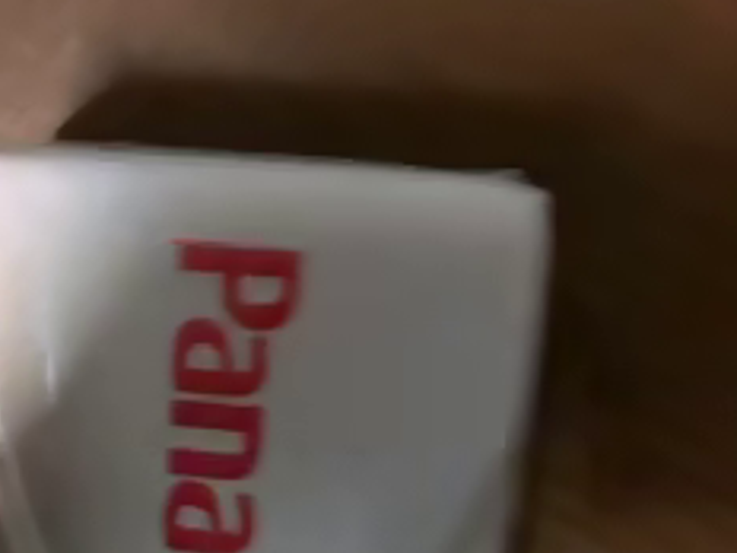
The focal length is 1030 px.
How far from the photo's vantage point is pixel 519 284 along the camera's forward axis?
87mm

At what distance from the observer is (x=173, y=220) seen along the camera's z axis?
0.084 metres

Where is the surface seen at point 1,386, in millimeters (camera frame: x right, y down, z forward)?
(-32, 10, 87)

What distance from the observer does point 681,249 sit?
11.2 cm

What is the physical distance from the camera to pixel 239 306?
8.5cm

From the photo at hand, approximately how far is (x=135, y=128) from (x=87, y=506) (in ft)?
0.139

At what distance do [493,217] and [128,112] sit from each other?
0.045 m

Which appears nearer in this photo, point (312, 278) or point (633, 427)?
point (312, 278)

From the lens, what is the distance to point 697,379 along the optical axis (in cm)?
11.4

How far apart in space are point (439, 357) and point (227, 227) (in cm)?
2.0

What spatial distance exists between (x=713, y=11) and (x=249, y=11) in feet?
0.149

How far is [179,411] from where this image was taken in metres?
0.087

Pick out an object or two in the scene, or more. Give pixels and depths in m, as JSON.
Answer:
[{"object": "Panadol box", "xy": [265, 529], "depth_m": 0.089}]

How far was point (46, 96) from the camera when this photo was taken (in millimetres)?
109

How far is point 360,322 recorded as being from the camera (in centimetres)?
8.6

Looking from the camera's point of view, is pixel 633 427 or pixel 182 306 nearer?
pixel 182 306

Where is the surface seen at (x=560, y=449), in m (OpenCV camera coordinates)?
(0.020, 0.019, 0.115)
